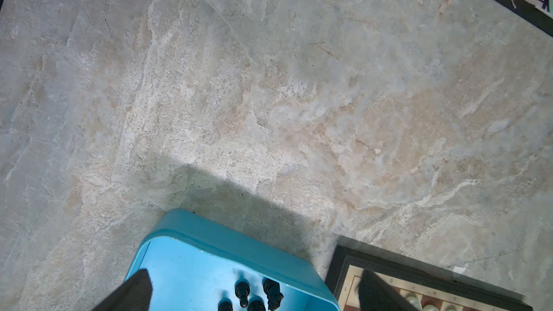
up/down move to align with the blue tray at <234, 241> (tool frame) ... Down: 3 inches
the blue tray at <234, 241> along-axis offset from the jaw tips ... 3 inches
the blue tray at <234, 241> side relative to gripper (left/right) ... Left
